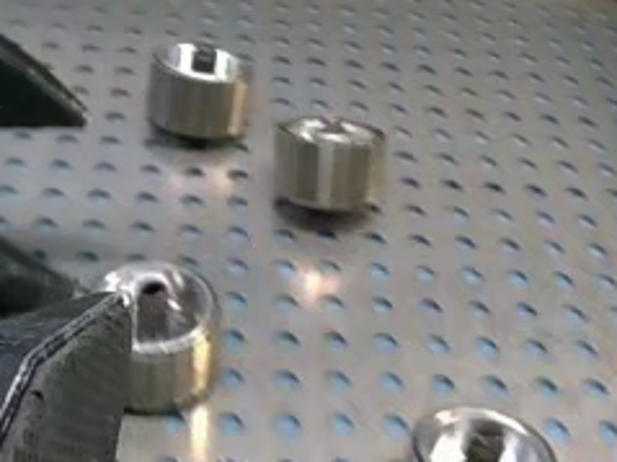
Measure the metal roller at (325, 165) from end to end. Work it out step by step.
Real span ~ 3.4 cm
Edge pixels: (274, 165), (383, 165)
Span in pixels = 383 - 274 = 109 px
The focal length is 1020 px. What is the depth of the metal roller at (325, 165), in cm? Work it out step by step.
Distance = focal length * real span / span in pixels = 1020 * 3.4 / 109 = 31.8 cm
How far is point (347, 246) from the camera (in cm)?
31.9
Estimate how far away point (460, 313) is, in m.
0.301
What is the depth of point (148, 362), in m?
0.257
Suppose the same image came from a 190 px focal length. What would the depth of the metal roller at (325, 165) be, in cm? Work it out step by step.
Distance = focal length * real span / span in pixels = 190 * 3.4 / 109 = 5.9 cm
